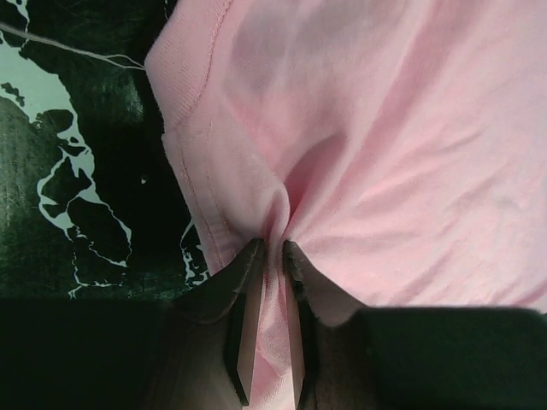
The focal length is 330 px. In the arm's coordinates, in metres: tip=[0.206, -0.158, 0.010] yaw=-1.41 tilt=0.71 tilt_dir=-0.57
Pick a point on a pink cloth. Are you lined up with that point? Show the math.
Pink cloth: at (367, 131)
Going straight down, the gripper lands at: (270, 251)
Error right in the picture ≈ 0.054 m
Error up in the picture ≈ 0.049 m
Picture right, in the arm's axes = (cos(yaw), sin(yaw)) = (cos(-1.41), sin(-1.41)) = (0.160, -0.987)
Picture up, in the arm's axes = (-sin(yaw), cos(yaw)) = (0.987, 0.160)
Move = error right × picture right + error up × picture up = 0.054 × (0.160, -0.987) + 0.049 × (0.987, 0.160) = (0.057, -0.045) m
New position = tip + move = (0.206, -0.158) + (0.057, -0.045) = (0.263, -0.203) m
Distance to move = √(0.057² + (-0.045)²) = 0.073 m
Lined up (within 0.02 m)? 0.073 ≥ 0.02, so no
